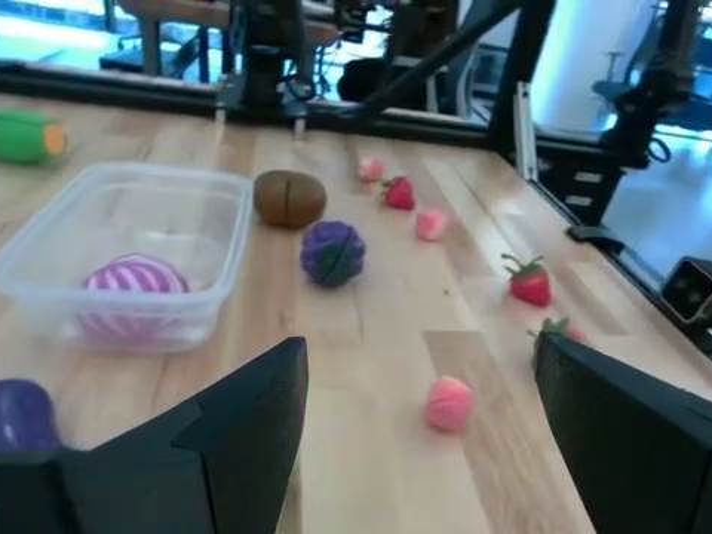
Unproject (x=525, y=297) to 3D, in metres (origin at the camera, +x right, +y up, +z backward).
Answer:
(0.140, -0.025, -0.389)

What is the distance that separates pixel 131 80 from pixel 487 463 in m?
0.695

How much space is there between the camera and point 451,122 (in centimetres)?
78.2

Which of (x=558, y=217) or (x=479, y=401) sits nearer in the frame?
(x=479, y=401)

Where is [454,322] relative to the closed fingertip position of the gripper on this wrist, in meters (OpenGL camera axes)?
(0.060, -0.021, -0.249)

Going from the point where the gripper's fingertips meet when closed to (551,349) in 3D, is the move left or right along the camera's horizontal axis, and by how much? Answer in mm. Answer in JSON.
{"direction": "right", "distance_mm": 26}

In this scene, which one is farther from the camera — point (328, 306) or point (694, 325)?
point (694, 325)

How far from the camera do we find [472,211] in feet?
1.770

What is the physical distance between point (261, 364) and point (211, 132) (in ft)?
1.943

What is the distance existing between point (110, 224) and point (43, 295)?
15.7cm

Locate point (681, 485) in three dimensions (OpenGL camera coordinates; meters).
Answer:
(0.042, -0.028, -0.060)

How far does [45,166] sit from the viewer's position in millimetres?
475

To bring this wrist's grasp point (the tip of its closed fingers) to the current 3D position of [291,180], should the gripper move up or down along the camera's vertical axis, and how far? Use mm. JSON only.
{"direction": "up", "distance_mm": 96}

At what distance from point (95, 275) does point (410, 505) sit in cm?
21.1

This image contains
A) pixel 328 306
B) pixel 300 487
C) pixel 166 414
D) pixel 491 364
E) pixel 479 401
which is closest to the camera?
pixel 166 414

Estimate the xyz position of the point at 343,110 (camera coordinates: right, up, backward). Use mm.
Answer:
(-18, 232, -718)

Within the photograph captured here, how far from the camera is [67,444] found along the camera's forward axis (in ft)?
0.758

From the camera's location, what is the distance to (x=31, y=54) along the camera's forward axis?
3.222 m

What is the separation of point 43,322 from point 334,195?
0.309 meters

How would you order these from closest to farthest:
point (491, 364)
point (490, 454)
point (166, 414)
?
point (166, 414) → point (490, 454) → point (491, 364)

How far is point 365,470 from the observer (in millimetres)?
240

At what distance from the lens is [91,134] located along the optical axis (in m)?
0.563

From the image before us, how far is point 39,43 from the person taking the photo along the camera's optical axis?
3.518m

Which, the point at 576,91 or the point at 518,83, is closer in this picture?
the point at 518,83

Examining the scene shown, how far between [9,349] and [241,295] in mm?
136

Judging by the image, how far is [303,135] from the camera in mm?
673

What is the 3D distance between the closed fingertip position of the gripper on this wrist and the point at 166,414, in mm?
57
